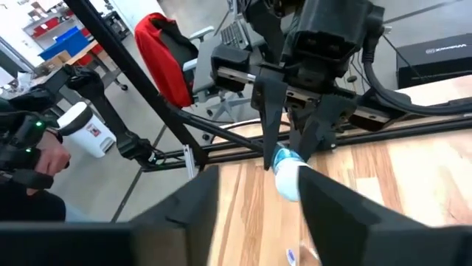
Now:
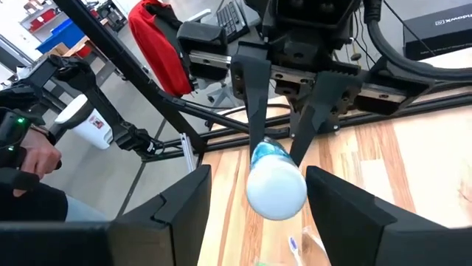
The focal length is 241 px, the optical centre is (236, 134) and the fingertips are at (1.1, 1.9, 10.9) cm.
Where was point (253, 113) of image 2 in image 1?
[270, 123]
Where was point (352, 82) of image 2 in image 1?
[349, 104]
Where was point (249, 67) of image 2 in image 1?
[270, 86]
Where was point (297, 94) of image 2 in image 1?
[303, 109]
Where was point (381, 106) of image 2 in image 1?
[371, 125]
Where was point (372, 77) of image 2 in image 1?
[365, 101]
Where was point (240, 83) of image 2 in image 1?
[259, 98]
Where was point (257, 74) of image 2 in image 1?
[275, 92]
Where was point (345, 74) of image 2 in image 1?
[343, 97]
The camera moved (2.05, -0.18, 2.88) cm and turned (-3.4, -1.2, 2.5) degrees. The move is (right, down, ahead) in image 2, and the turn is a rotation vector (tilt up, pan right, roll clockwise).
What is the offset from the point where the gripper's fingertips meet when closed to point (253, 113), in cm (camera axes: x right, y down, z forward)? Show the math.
Same point in image 1: (270, 123)
Lens distortion: small
Without the rotation = (270, 123) rotated by (3.4, 1.2, -2.5) degrees = (275, 107)
Shift in x = 275 − 253 = 22 px
Pixels from centre = 275 − 236 = 39 px
Depth = (focal length × move right − pixels from centre × move ahead) ÷ shift = (241 × 2.05 − 39 × 2.88) ÷ 22 = (494.05 − 112.32) ÷ 22 = 381.73 ÷ 22 = 17.4 cm
Right of the camera = (x − centre x) × depth ÷ focal length = (253 − 236) × 17.4 ÷ 241 = 1.2 cm
Down from the camera = (y − centre y) × depth ÷ focal length = (113 − 134) × 17.4 ÷ 241 = -1.5 cm
From the fingertips = (right, down, depth) − fingertips = (1.2, -1.5, 17.4) − (1.1, 1.9, 10.9) = (0.1, -3.4, 6.5) cm
Is that point where the fingertips would close? no
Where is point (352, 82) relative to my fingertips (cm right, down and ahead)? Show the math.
Same point in image 1: (349, 104)
Lens distortion: small
Without the rotation = (349, 104) rotated by (3.4, 1.2, -2.5) degrees = (355, 84)
Shift in x = 355 − 352 = 3 px, too small to triangulate
Depth ≈ 16.1 cm
Right of the camera ≈ 7.9 cm
Down from the camera ≈ -3.5 cm
From the fingertips = (right, down, depth) − fingertips = (7.9, -3.5, 16.1) − (1.1, 1.9, 10.9) = (6.8, -5.4, 5.2) cm
Is that point where the fingertips would close? no
